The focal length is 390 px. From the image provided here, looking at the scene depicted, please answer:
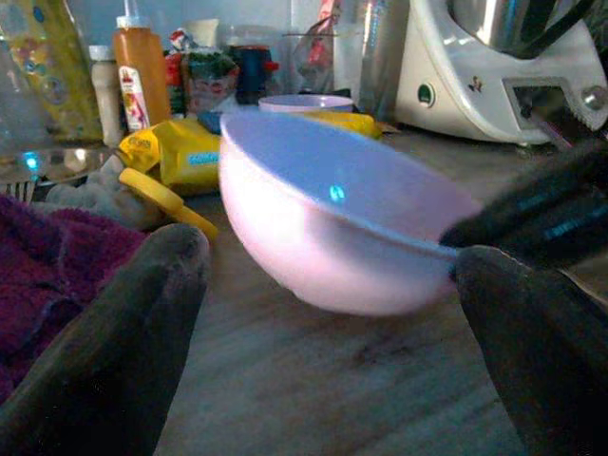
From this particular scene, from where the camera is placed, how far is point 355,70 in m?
0.663

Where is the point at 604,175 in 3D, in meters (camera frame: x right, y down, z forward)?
(0.098, -0.018, 0.124)

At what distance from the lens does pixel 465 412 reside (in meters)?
0.156

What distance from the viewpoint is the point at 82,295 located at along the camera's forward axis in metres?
0.183

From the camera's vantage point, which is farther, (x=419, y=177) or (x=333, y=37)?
(x=333, y=37)

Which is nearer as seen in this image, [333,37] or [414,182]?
[414,182]

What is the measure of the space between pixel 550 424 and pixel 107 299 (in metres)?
0.081

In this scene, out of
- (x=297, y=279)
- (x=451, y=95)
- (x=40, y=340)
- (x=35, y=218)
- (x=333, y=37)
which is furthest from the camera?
(x=333, y=37)

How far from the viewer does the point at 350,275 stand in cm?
13.0

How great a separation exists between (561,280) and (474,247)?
2.8 centimetres

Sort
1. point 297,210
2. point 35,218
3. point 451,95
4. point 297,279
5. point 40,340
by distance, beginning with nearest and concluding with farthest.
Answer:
1. point 297,210
2. point 297,279
3. point 40,340
4. point 35,218
5. point 451,95

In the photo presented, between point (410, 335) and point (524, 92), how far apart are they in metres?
0.505

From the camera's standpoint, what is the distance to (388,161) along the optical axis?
23.8 centimetres

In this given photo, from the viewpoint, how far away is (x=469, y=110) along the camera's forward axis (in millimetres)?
518

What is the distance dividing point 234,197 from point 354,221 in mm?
52

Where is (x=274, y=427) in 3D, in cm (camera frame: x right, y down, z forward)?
(-1.3, 7.8, 14.9)

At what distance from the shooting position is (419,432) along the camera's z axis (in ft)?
0.485

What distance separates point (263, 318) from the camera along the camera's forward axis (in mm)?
208

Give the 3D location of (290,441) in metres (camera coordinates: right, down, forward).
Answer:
(-0.007, 0.081, 0.144)

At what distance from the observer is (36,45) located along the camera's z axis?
478 mm

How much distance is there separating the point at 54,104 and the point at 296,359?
0.520 meters

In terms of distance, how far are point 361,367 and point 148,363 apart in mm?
130

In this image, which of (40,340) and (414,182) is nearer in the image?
(40,340)
